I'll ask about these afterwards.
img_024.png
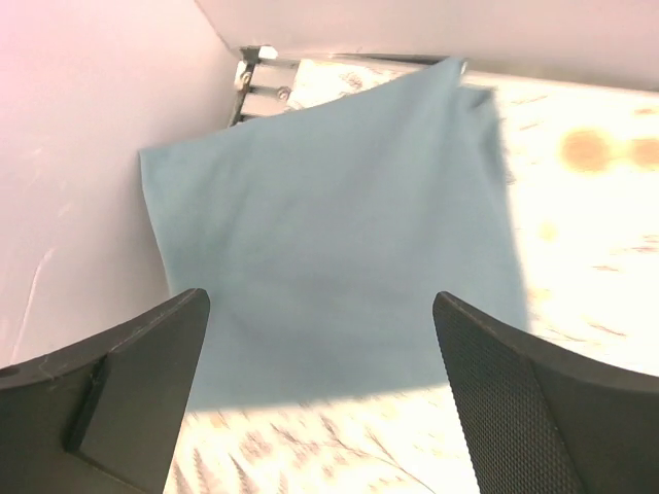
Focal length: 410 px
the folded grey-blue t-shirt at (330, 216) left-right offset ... right 0.7 centimeters
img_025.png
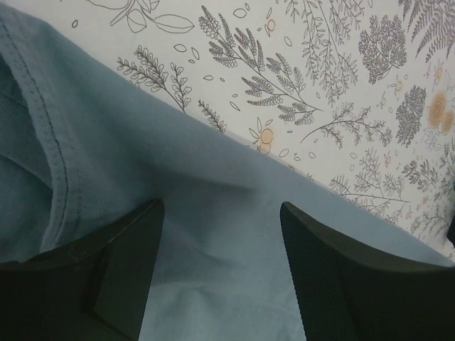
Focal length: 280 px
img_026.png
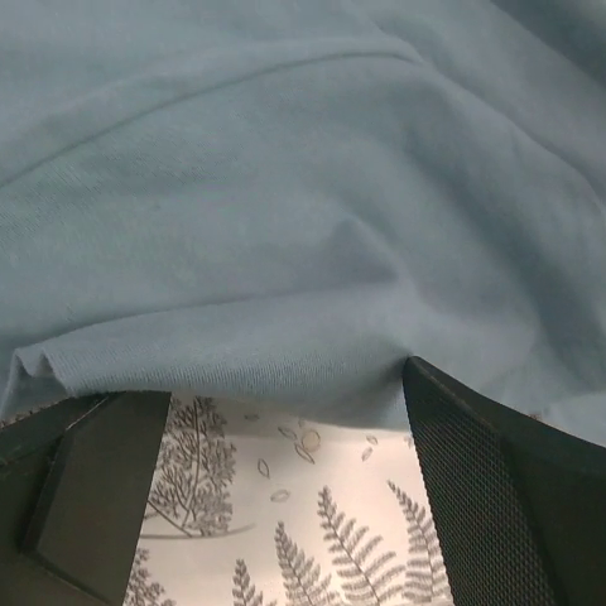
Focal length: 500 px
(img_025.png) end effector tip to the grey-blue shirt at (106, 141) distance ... 6.5 centimeters
